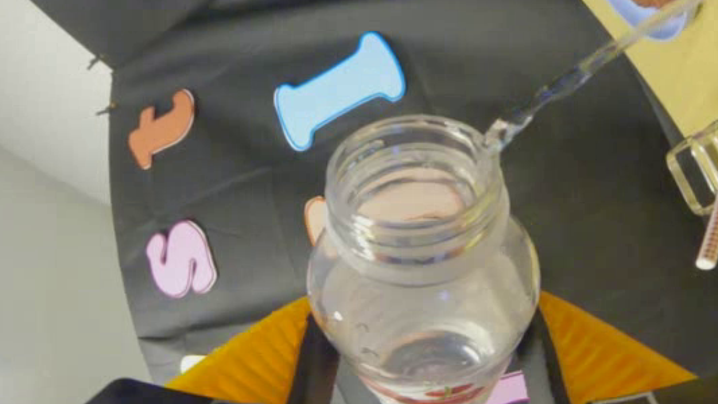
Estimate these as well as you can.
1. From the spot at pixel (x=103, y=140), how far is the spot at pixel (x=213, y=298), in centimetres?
Around 123.2 centimetres
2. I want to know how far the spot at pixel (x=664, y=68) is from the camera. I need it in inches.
Around 15.9 inches
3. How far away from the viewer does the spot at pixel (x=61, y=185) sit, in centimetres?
Around 193.0 centimetres
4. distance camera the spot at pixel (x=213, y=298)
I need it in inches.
Around 36.3 inches
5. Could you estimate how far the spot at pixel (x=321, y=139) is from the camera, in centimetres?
Around 84.2 centimetres
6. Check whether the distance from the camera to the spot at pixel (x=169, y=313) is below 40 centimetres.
No
